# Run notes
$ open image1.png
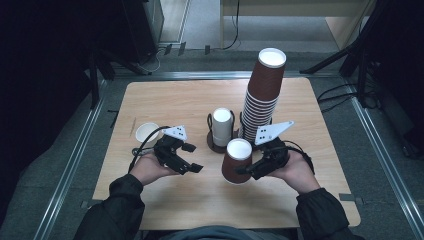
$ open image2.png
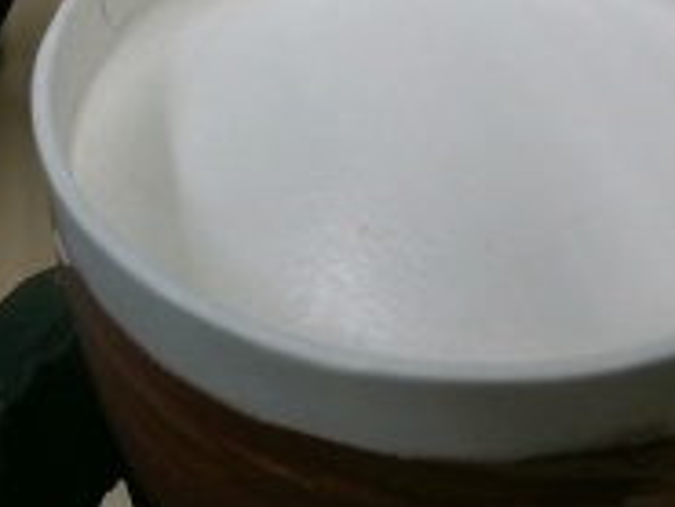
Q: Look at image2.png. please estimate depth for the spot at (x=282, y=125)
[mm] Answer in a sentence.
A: The camera depth at the spot at (x=282, y=125) is 75 mm.
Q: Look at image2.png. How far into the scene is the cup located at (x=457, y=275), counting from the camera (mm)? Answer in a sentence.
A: The estimated depth of the cup located at (x=457, y=275) from the camera is 65 mm.
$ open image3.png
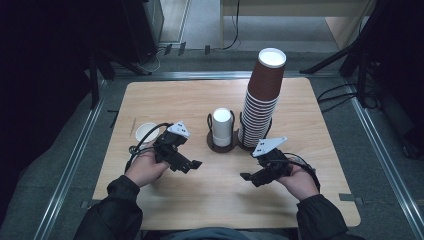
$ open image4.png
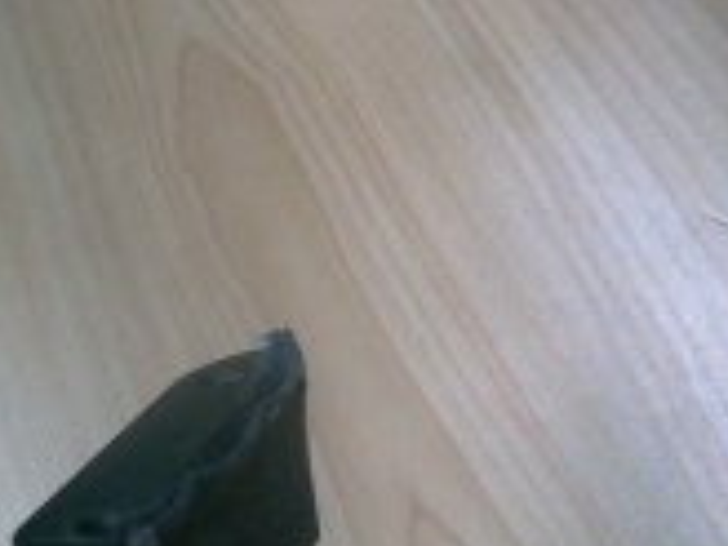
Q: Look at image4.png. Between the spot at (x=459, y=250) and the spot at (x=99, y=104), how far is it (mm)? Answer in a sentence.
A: The Euclidean distance from the spot at (x=99, y=104) to the spot at (x=459, y=250) measures 93 mm.
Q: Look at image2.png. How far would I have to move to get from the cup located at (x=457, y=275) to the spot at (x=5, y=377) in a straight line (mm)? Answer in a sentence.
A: The real-world distance between the cup located at (x=457, y=275) and the spot at (x=5, y=377) is approximately 42 mm.
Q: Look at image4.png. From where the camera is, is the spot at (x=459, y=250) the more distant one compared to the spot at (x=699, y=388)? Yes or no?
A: yes
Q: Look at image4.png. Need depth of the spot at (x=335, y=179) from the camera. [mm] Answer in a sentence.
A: Seen from the camera, the spot at (x=335, y=179) lies at a depth of 214 mm.
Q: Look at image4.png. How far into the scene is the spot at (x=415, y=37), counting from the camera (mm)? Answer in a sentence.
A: The estimated depth of the spot at (x=415, y=37) from the camera is 228 mm.
